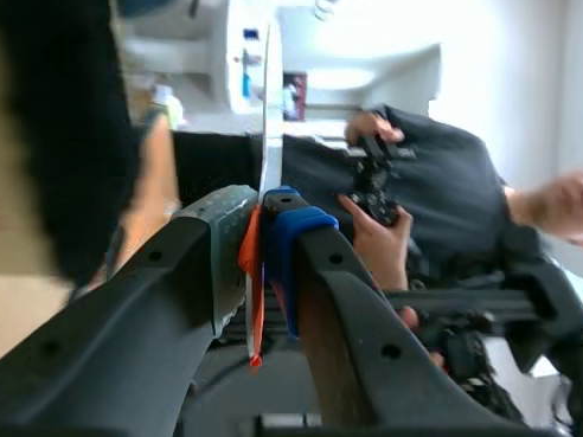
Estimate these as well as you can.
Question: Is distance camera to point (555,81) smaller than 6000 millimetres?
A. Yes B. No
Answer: A

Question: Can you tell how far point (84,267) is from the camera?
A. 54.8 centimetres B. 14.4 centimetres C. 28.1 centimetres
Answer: B

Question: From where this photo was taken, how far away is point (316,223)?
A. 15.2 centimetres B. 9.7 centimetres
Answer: B

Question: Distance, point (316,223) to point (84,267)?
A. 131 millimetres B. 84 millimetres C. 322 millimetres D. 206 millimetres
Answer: B

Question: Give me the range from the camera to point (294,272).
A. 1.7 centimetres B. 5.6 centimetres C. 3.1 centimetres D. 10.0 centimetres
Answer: D

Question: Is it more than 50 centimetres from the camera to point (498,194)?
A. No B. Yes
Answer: B

